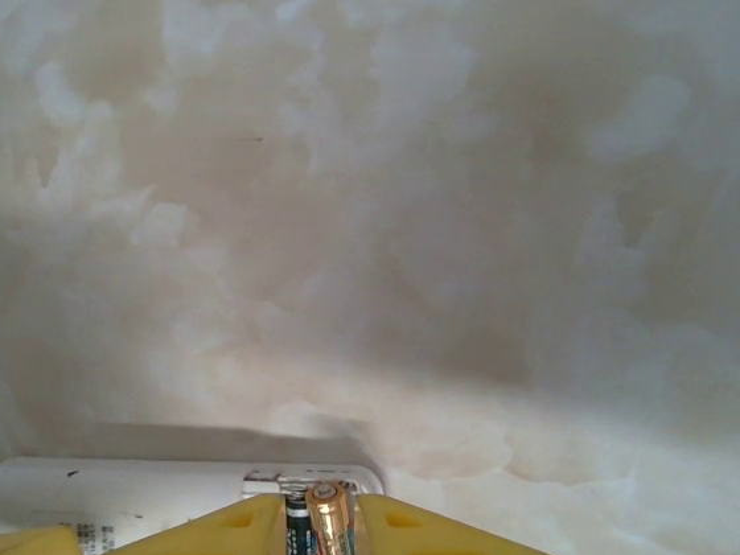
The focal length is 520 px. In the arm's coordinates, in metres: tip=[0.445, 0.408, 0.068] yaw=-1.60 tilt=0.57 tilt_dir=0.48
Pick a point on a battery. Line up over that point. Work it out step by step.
Battery: pixel (327, 501)
Spot straight below the gripper: (375, 457)
Offset right in the picture ≈ -0.009 m
Offset up in the picture ≈ -0.008 m
Picture right, in the arm's axes = (cos(yaw), sin(yaw)) = (cos(-1.60), sin(-1.60)) = (-0.029, -1.000)
Picture up, in the arm's axes = (-sin(yaw), cos(yaw)) = (1.000, -0.029)
Move = offset right × picture right + offset up × picture up = -0.009 × (-0.029, -1.000) + (-0.008) × (1.000, -0.029) = (-0.008, 0.009) m
Target = tip + move = (0.445, 0.408) + (-0.008, 0.009) = (0.437, 0.417) m
Distance to move = √((-0.008)² + 0.009²) = 0.012 m
Lined up to begin with (within 0.02 m)? 0.012 < 0.02, so yes
